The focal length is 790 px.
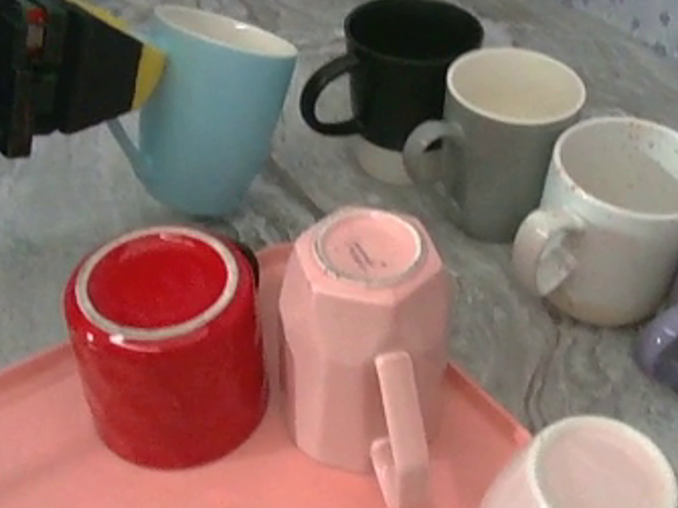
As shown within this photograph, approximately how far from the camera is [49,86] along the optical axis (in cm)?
35.7

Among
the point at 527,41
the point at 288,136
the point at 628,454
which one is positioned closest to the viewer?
the point at 628,454

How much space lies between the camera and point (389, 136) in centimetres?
51.9

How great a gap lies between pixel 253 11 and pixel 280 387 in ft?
1.461

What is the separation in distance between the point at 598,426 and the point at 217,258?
18.3 cm

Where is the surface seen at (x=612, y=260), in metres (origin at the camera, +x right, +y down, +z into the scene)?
(0.144, 0.003, 0.408)

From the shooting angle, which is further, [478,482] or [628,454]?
[478,482]

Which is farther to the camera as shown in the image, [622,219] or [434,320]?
[622,219]

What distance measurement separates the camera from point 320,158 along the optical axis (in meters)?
0.571

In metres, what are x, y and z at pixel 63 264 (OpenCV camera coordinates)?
(-0.164, 0.007, 0.488)

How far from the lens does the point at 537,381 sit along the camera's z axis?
426 mm

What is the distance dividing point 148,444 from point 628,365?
0.262m

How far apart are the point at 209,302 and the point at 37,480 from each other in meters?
0.123

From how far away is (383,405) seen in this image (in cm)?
32.4

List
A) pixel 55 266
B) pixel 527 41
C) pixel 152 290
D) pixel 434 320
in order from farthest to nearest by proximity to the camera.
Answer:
pixel 527 41 > pixel 55 266 > pixel 152 290 > pixel 434 320

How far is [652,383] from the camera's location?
426mm

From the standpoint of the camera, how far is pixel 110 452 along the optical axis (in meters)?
0.387

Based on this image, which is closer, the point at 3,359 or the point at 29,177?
the point at 3,359

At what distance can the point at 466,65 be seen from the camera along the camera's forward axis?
47.6 centimetres

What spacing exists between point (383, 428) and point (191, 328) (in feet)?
0.315

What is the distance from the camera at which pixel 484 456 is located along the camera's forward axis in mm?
386

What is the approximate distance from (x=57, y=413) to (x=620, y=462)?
0.903 feet

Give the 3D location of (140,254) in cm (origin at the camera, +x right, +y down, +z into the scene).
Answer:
(-9.0, 0.0, 36.9)
